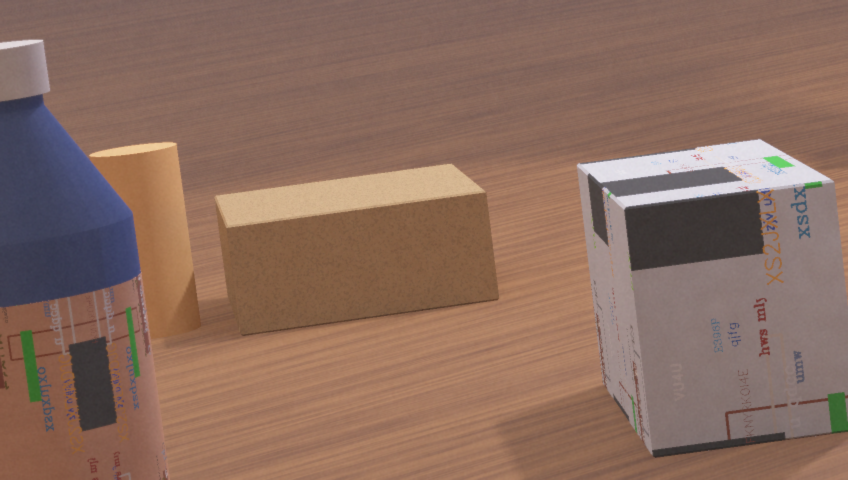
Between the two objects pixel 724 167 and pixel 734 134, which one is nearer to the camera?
pixel 724 167

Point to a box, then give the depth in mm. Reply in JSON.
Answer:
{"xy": [356, 248], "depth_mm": 1256}

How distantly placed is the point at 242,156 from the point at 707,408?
3.518ft

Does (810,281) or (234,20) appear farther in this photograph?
(234,20)

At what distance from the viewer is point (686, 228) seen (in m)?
0.92

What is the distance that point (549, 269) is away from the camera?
4.370ft

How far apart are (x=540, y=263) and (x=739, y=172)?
39.2 centimetres

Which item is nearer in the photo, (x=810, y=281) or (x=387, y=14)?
(x=810, y=281)

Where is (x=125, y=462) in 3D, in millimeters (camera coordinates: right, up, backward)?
(-76, -57, -778)

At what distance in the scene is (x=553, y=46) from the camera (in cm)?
255.1

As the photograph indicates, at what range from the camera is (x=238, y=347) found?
122.9 cm

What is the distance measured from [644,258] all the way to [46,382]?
0.737ft

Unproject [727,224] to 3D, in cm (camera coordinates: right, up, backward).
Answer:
(9.1, 0.5, -92.1)

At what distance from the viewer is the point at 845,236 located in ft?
4.33

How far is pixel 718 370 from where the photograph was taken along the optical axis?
926mm

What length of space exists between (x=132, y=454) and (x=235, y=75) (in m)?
1.90

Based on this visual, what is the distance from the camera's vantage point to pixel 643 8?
286.6 cm

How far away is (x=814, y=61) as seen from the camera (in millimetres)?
2132
